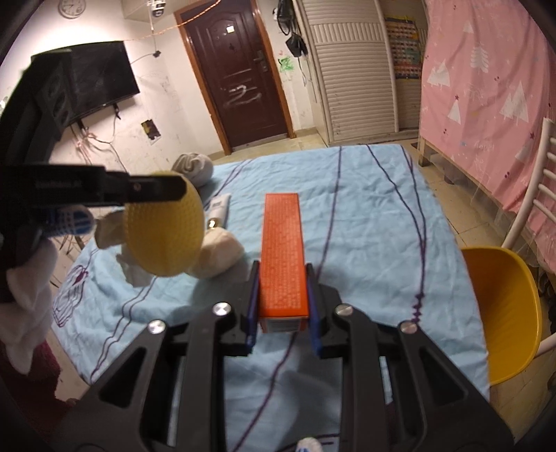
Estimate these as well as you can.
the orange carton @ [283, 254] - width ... 0.9 in
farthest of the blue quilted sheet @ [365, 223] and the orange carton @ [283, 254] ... the blue quilted sheet
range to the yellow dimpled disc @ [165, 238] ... 5.3 in
